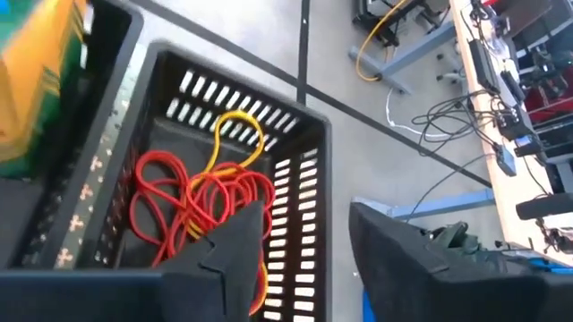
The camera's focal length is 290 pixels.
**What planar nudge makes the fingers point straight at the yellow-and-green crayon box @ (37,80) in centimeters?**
left by 8.4, up by 4.8

